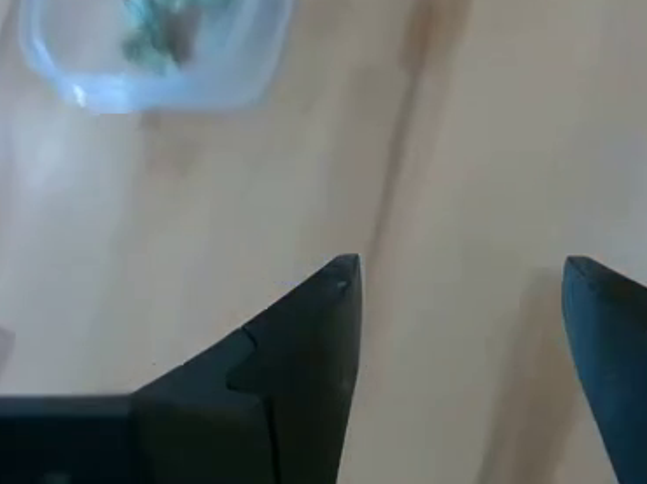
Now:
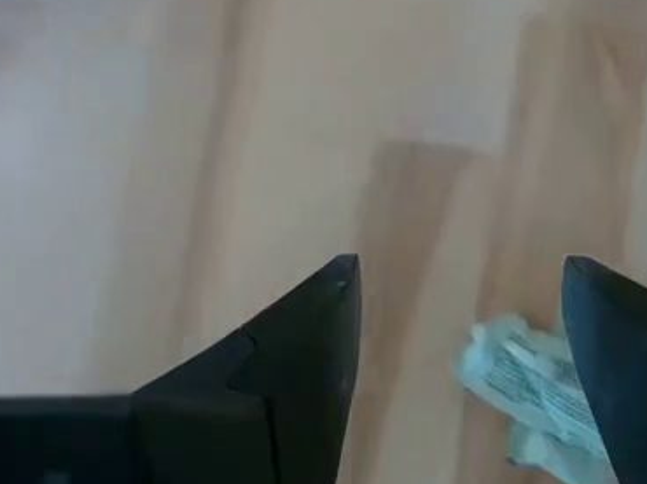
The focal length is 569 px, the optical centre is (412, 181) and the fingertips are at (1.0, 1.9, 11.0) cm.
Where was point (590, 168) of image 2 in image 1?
out of view
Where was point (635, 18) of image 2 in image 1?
out of view
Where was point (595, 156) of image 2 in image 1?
out of view
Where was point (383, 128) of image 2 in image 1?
[537, 257]
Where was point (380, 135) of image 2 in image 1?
[531, 266]
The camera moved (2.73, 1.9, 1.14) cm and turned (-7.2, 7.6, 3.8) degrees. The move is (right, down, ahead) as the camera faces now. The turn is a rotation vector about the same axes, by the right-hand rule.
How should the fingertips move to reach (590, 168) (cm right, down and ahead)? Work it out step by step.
Match in image 1: out of view, so can't triangulate
Estimated depth ≈ 18.6 cm
Right of the camera = (x - centre x) * depth / focal length = (590 - 412) * 18.6 / 569 = 5.8 cm
Down from the camera = (y - centre y) * depth / focal length = (168 - 181) * 18.6 / 569 = -0.4 cm
From the fingertips = (right, down, depth) - fingertips = (5.8, -0.4, 18.6) - (1.0, 1.9, 11.0) = (4.8, -2.3, 7.6) cm
Would closing now pinch that exact spot? no
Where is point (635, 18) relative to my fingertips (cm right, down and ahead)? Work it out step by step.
Match in image 1: out of view, so can't triangulate
Estimated depth ≈ 18.9 cm
Right of the camera = (x - centre x) * depth / focal length = (635 - 412) * 18.9 / 569 = 7.4 cm
Down from the camera = (y - centre y) * depth / focal length = (18 - 181) * 18.9 / 569 = -5.4 cm
From the fingertips = (right, down, depth) - fingertips = (7.4, -5.4, 18.9) - (1.0, 1.9, 11.0) = (6.4, -7.3, 7.9) cm
Would closing now pinch that exact spot? no
